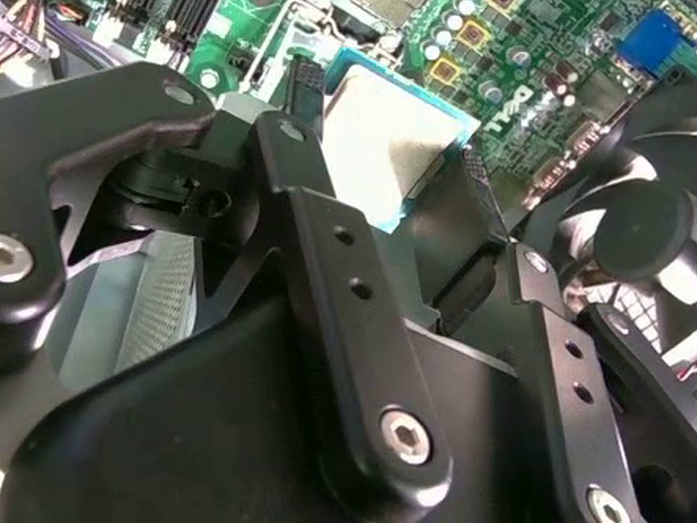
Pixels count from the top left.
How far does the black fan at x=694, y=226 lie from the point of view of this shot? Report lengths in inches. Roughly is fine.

8 inches

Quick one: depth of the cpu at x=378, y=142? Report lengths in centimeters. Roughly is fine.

15 centimeters

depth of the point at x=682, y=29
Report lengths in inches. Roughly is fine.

10 inches

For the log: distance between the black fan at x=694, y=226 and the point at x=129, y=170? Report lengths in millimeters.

173 millimeters

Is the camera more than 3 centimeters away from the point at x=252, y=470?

yes

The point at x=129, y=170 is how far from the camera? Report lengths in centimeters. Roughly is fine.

10 centimeters

